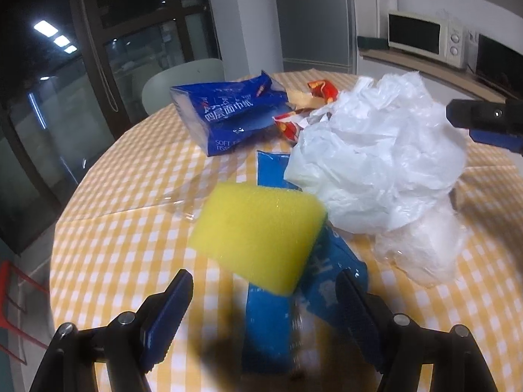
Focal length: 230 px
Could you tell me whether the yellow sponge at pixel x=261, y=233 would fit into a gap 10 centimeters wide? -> Yes
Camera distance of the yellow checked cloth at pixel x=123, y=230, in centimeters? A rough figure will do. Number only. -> 21
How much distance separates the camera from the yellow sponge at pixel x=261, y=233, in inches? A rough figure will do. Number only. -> 5
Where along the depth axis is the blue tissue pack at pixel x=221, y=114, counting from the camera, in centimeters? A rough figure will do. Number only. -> 23
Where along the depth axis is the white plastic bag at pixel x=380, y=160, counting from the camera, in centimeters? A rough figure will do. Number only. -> 11
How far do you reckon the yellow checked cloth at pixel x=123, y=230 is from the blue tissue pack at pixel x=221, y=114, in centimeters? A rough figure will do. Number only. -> 16
